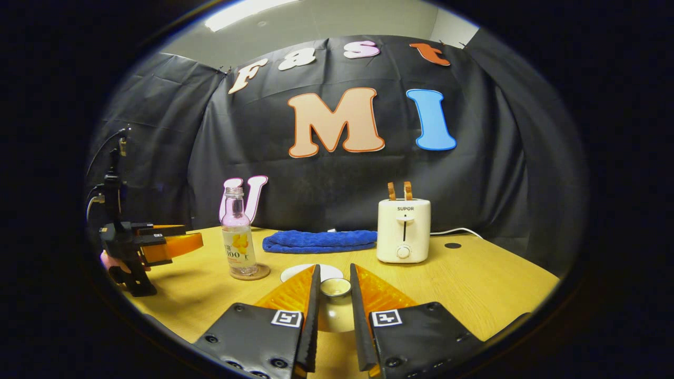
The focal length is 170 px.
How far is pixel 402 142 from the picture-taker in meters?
0.580

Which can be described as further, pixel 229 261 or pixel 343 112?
pixel 343 112

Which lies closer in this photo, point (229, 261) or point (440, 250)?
point (229, 261)

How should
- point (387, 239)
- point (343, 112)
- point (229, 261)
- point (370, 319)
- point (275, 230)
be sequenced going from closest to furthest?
1. point (370, 319)
2. point (229, 261)
3. point (387, 239)
4. point (343, 112)
5. point (275, 230)

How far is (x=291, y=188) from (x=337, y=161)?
24.1 centimetres

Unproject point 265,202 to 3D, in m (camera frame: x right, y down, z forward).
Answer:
(-0.351, 0.046, 0.757)

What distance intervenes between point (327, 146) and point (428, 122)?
0.420m

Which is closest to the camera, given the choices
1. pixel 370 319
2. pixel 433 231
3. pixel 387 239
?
pixel 370 319

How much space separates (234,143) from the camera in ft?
2.627

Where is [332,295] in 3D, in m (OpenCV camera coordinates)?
(-0.004, 0.087, 0.107)

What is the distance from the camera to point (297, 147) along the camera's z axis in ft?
2.234

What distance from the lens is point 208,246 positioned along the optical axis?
432 mm

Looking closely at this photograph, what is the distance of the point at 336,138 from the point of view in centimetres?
63.9

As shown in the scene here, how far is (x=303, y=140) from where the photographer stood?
671mm

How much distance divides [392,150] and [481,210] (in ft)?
1.444

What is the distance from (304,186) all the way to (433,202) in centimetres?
51.6

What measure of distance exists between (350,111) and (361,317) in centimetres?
71.7

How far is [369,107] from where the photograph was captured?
0.600 m

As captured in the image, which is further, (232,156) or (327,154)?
(232,156)

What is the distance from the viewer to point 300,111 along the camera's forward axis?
66.2 centimetres

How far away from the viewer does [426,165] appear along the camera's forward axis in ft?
1.832

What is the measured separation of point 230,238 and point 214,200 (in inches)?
30.93

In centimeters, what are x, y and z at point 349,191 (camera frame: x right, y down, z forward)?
(4.6, -0.9, 66.1)
